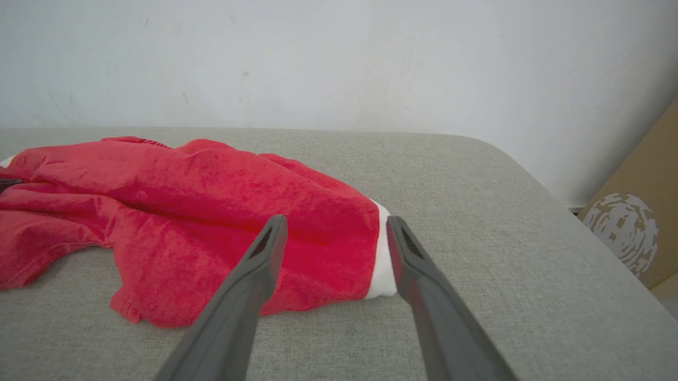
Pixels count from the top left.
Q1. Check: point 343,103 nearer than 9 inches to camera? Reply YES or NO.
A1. NO

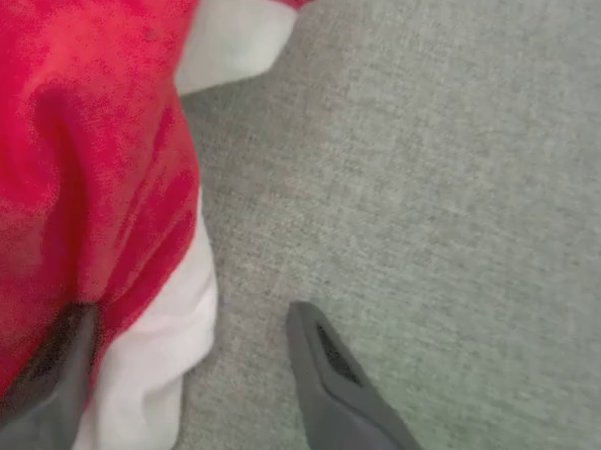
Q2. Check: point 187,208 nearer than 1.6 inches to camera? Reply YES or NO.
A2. NO

